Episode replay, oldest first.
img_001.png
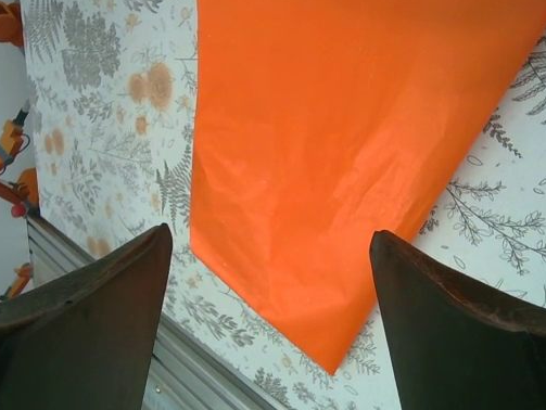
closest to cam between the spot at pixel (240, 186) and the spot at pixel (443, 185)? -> Closer: the spot at pixel (443, 185)
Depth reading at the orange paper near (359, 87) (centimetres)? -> I'd estimate 22.9 cm.
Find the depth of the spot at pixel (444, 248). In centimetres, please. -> Maybe 24.9 cm.
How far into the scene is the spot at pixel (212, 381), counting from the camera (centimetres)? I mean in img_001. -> That's 45.5 cm.
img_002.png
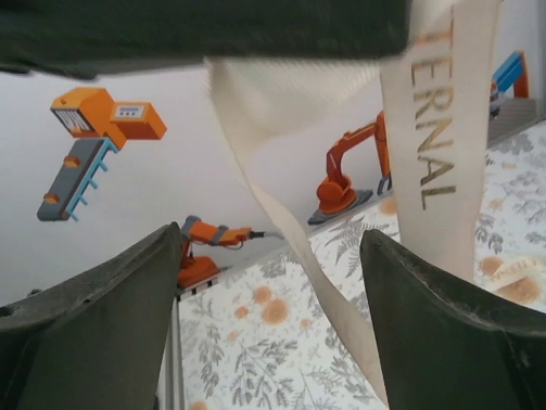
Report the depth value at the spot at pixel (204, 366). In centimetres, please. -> I'd say 58.8 cm.
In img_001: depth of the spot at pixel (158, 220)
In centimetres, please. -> About 46.3 cm.
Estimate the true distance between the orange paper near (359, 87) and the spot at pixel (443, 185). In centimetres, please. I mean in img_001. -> My estimate is 6.8 cm.
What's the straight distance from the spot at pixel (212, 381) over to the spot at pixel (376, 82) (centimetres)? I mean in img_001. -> Estimated: 36.1 cm.
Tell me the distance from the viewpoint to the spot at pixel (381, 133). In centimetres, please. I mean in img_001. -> I'd say 22.9 cm.
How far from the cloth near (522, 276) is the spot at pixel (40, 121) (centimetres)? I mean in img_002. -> It's about 62.8 cm.
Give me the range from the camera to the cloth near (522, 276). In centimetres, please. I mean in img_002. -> 49.3 cm from the camera.
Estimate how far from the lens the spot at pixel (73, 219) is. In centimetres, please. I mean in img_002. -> About 65.3 cm.
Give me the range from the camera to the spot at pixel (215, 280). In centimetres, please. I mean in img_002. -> I'd say 73.7 cm.
